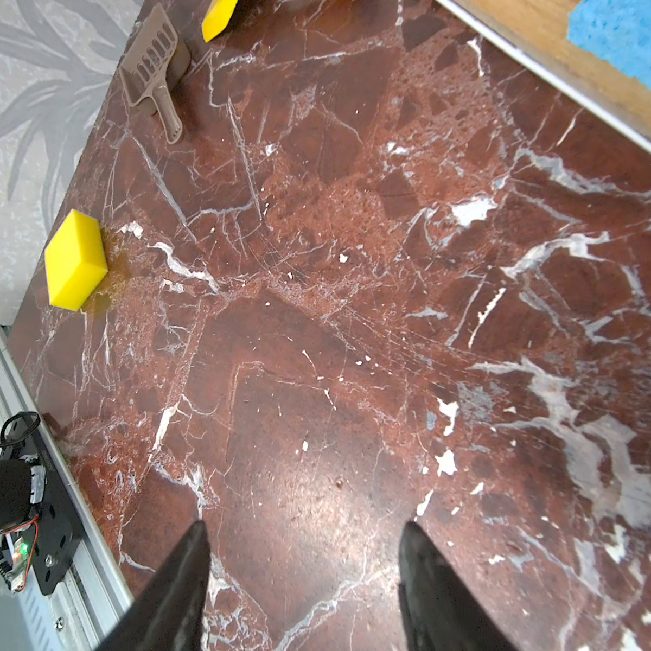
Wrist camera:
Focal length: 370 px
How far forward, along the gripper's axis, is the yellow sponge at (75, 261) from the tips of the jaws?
~12.9 inches
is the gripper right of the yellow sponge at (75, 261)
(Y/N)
Y
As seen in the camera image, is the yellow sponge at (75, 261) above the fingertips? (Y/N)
Y
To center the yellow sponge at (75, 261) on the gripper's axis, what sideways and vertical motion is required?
9.3 inches left, 1.2 inches down
